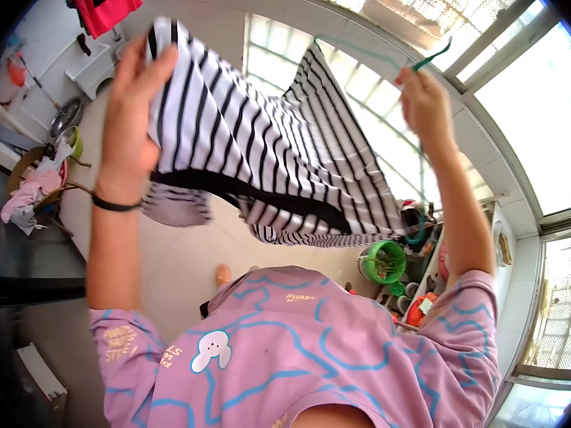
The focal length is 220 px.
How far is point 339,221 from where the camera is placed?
12.87 inches

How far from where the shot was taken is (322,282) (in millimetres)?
363

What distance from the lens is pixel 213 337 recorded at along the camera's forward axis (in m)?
0.23

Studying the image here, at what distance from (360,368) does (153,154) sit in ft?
0.95

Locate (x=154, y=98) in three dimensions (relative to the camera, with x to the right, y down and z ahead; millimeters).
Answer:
(-109, -97, 140)

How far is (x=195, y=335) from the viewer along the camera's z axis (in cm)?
23.0

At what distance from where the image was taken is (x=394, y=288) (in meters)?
1.15

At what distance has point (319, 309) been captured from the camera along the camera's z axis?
0.885 feet

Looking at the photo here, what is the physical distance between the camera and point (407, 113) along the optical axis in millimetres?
226

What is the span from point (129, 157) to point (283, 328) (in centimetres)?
23.8

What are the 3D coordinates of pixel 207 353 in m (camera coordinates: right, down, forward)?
(-0.092, 0.163, 0.206)

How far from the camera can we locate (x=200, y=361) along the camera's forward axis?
0.634ft

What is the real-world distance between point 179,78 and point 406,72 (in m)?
0.27

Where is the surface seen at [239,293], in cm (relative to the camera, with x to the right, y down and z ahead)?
(-7.8, 13.3, 34.6)

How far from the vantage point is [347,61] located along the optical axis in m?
0.80

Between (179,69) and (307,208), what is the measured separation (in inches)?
10.03
